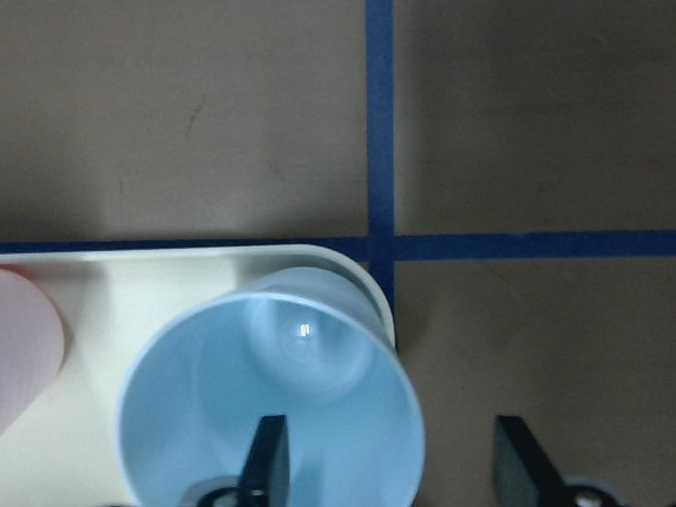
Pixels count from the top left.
The spot at (328, 353) has a depth from the camera of 21.8 centimetres.
The direct distance between the pale pink cup @ (10, 351) and the pale blue plastic cup @ (319, 362) works out to 10.7 centimetres.
Straight-line distance, the spot at (339, 265) to the cream plastic tray @ (117, 292): 8.9 centimetres.
